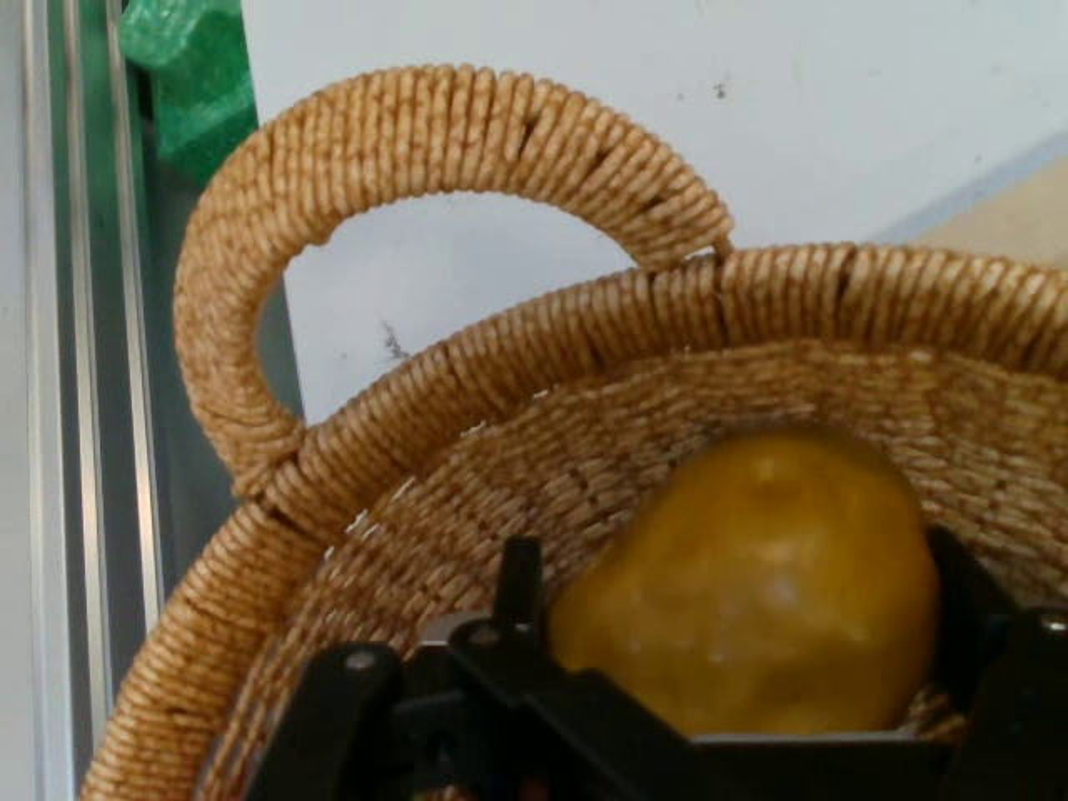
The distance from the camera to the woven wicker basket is 8.1 inches.
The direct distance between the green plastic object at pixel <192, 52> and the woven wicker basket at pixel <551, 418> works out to 15.6 inches.
